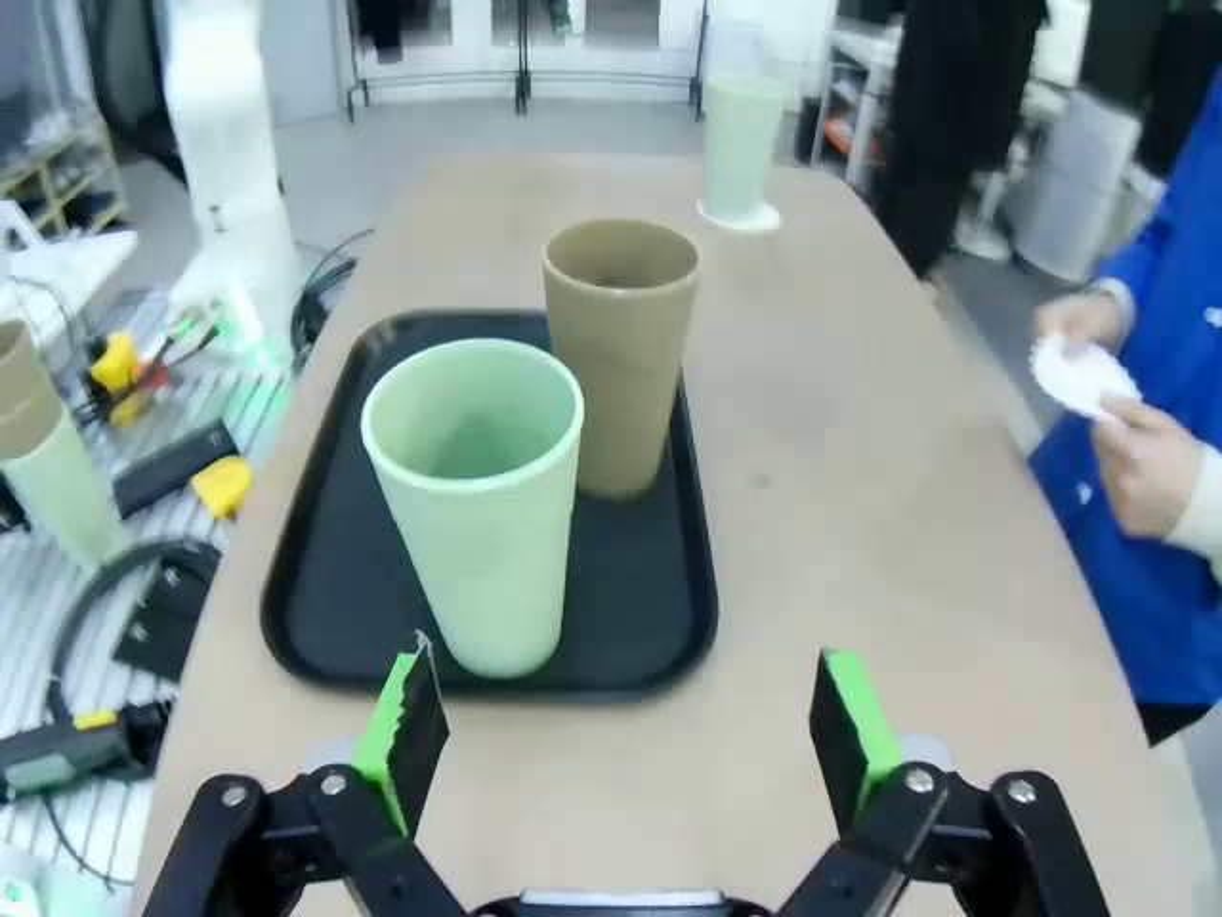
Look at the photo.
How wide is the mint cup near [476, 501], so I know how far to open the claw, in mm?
About 78 mm
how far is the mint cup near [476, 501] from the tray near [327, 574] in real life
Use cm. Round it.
About 20 cm
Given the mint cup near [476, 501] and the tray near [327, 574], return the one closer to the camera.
The mint cup
